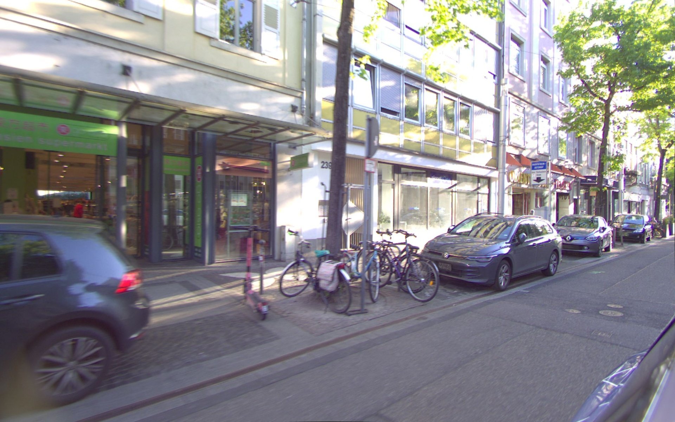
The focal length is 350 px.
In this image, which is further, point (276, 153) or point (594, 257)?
point (594, 257)

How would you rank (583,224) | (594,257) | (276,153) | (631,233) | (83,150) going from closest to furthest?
(83,150) → (276,153) → (594,257) → (583,224) → (631,233)

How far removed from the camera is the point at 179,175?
8.79 meters

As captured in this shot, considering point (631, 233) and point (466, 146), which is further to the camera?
point (631, 233)

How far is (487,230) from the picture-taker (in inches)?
356

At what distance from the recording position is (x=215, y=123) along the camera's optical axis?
27.4 feet

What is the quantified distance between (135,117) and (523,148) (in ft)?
63.7

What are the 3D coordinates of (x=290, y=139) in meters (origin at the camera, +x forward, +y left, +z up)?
(9.72, 1.19, 1.82)

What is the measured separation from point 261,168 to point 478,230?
5895 millimetres

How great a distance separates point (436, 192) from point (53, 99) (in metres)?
16.4

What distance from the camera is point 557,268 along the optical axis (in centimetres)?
883

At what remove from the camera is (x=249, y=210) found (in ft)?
37.2

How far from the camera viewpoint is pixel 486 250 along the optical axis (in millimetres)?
6866

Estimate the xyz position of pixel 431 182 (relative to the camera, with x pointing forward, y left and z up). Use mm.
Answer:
(14417, -4073, 971)

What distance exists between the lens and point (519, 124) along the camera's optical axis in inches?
811

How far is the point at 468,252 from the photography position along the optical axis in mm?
6925

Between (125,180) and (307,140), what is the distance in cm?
483

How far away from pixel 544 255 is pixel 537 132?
633 inches

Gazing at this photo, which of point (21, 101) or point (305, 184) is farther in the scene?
point (305, 184)

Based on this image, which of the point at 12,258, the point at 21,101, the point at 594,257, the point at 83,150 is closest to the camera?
the point at 12,258

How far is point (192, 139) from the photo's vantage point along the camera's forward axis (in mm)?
8889

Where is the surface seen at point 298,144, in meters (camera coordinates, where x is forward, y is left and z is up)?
(9.85, 0.98, 1.69)

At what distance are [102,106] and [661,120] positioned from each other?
1470 inches
